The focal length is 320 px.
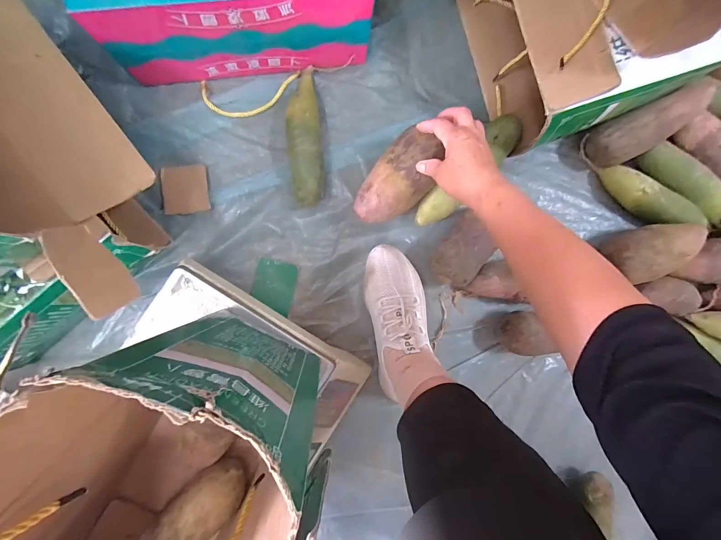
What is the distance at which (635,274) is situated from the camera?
48.8 centimetres

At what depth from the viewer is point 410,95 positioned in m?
0.51

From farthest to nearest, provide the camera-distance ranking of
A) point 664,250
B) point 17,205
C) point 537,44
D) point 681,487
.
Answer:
1. point 664,250
2. point 537,44
3. point 17,205
4. point 681,487

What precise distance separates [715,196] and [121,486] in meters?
0.94

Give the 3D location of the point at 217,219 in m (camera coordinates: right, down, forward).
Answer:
(-0.215, -0.076, 0.484)

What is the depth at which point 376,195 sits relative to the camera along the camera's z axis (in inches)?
17.44

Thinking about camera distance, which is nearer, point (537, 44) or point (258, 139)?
point (537, 44)

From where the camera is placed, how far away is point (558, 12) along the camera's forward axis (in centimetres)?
39.4

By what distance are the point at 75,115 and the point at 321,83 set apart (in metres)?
0.31

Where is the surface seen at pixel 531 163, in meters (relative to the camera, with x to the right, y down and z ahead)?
(0.290, -0.182, 0.546)

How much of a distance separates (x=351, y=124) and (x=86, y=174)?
34.7cm

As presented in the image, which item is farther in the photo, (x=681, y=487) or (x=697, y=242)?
(x=697, y=242)

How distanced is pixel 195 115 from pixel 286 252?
24.2 centimetres

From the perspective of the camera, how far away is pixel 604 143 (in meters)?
0.49

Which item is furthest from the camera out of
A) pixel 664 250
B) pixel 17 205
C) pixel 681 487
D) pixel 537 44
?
pixel 664 250

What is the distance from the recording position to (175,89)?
475 mm

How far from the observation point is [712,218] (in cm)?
53.2

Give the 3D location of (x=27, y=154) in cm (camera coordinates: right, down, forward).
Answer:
(-34.7, -12.0, 33.4)

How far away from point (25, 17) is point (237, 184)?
0.28m

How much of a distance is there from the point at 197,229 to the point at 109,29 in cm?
24.4

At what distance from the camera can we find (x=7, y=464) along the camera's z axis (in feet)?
0.48

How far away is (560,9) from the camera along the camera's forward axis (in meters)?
0.40

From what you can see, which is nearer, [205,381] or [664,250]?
[205,381]
